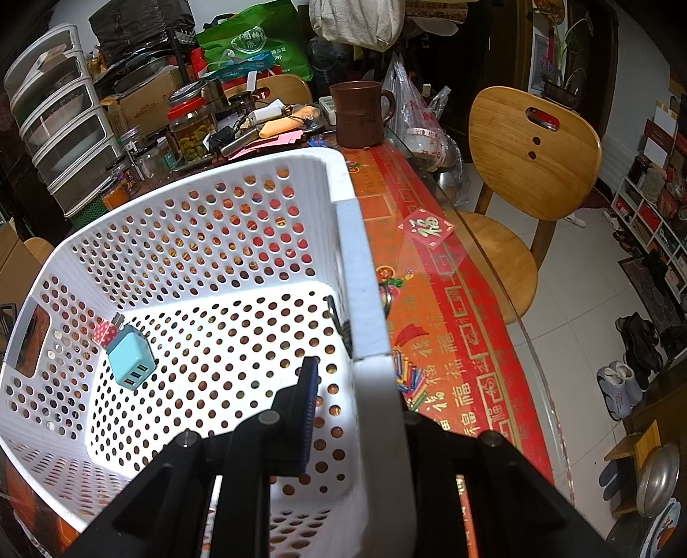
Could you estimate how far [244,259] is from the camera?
221mm

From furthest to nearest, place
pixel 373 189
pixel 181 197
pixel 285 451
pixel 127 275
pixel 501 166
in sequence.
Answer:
pixel 501 166 > pixel 373 189 > pixel 127 275 > pixel 181 197 > pixel 285 451

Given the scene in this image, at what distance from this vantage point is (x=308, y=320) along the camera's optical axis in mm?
220

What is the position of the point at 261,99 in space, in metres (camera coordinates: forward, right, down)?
(0.816, -0.296, -0.673)

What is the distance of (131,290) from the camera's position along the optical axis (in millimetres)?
227

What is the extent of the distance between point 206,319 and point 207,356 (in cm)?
3.9

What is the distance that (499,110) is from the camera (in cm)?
58.6

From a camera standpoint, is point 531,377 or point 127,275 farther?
point 127,275

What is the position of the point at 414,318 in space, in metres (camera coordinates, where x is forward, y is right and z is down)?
(0.223, 0.061, 0.033)

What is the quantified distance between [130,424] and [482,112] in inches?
38.98

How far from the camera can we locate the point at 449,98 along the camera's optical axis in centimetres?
69.6

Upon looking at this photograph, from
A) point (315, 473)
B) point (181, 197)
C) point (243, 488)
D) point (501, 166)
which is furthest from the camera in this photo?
point (501, 166)

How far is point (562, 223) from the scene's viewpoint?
1.419m

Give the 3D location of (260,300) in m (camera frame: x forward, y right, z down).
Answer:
(0.240, -0.076, 0.019)

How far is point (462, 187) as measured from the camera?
0.868m

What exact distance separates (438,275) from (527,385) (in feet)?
0.434

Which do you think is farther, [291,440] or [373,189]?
[373,189]

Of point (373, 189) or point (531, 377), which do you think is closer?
point (531, 377)

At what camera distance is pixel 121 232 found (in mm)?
181

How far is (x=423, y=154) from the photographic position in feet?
2.238

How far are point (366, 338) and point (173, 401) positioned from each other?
20.2cm

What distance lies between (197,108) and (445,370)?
0.633m
